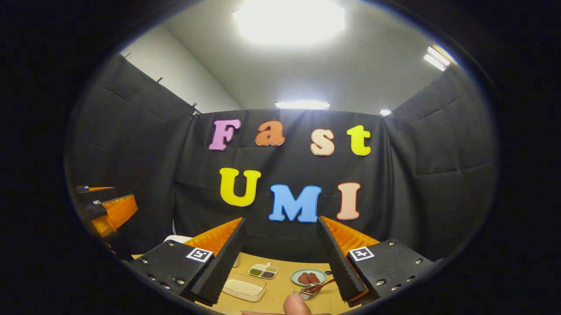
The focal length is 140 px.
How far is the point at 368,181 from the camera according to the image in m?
0.900

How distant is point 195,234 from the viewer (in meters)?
0.885

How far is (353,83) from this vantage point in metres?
2.032

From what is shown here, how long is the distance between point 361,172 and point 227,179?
3.339 ft

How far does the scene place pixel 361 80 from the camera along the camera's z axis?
1870 millimetres

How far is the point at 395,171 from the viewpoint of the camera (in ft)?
2.603

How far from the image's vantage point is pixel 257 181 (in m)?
0.998

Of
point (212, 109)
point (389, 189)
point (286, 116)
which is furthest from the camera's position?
point (212, 109)

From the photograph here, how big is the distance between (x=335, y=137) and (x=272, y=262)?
117.2 cm

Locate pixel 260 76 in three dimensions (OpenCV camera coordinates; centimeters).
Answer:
(-37.0, -174.0, 223.5)

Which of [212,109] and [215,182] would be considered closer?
[215,182]

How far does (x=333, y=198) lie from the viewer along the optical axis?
91.1cm

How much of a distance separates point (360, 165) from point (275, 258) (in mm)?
1047

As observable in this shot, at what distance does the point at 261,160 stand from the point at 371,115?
44.54 inches

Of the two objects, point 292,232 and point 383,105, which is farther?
point 383,105

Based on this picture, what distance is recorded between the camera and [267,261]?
717mm

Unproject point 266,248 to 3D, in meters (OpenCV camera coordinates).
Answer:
(-0.108, 0.762, 0.845)

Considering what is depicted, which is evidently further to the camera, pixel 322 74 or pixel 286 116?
pixel 322 74

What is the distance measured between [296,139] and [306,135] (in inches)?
3.19

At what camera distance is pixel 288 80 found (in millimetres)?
2325

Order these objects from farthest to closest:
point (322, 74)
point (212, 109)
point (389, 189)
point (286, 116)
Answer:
point (212, 109) > point (322, 74) > point (286, 116) > point (389, 189)

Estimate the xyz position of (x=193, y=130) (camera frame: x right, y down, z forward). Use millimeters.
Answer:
(-879, -308, 1210)

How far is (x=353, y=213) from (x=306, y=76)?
2.474 meters
